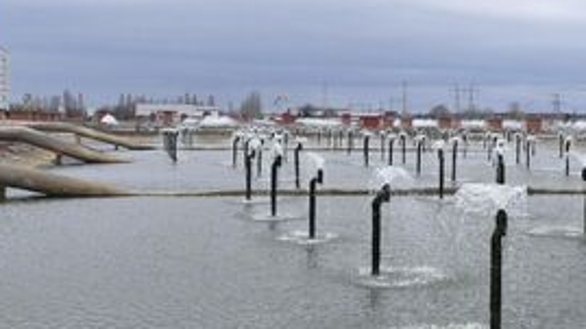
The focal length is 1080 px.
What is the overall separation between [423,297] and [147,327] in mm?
6998

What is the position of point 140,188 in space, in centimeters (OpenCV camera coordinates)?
(-824, 131, 5868)

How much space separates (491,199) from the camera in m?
50.3

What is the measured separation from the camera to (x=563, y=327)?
21881 millimetres

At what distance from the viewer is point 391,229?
3927cm

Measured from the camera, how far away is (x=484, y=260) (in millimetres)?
31625

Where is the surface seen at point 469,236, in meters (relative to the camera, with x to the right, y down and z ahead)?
(6.28, 2.56, 37.97)

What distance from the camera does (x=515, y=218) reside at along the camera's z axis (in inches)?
1704

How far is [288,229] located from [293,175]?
34553 millimetres

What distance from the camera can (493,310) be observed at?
2001 centimetres

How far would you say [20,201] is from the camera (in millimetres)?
51695

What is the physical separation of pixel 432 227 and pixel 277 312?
17844 millimetres

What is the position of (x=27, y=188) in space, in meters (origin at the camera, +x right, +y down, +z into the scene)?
(-12.83, 1.17, 52.57)

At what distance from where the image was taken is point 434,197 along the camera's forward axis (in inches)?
2131

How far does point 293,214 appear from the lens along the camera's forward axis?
1784 inches
